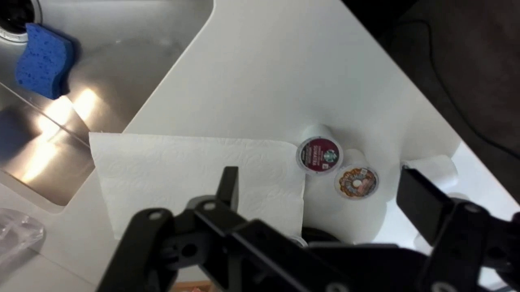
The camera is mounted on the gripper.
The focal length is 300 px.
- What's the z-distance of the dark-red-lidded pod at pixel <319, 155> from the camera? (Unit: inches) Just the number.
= 12.4
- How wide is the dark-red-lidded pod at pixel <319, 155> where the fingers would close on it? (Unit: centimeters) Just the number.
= 4.7
